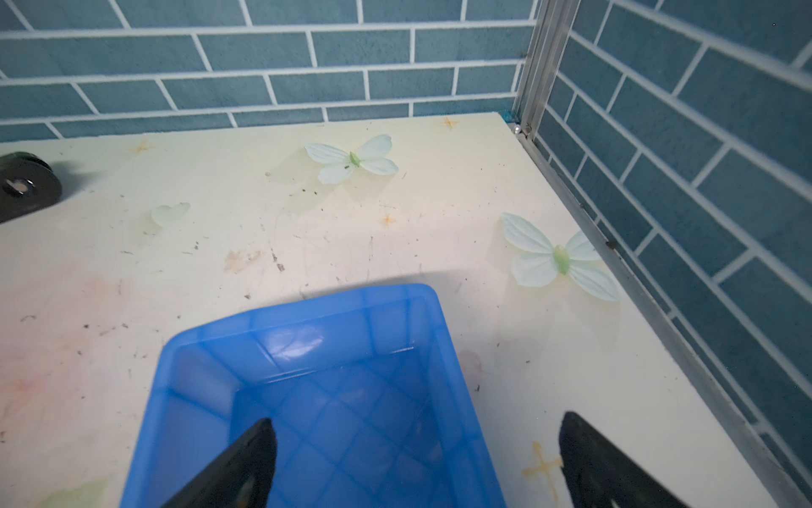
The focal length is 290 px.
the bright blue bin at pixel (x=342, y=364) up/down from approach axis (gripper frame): 5 centimetres down
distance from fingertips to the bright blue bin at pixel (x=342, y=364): 10 centimetres
